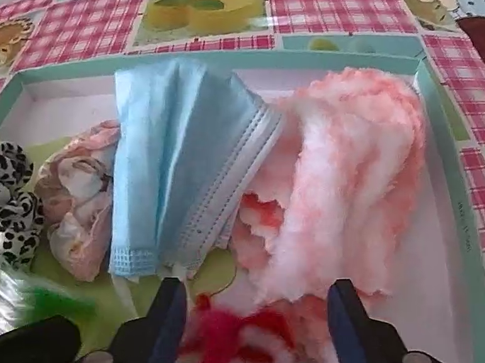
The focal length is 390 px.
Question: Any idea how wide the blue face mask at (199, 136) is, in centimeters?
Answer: around 6 cm

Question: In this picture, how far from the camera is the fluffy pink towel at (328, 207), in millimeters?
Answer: around 133 mm

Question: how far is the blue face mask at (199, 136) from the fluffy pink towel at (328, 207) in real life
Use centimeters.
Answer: around 6 cm

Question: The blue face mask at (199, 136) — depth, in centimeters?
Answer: around 15 cm

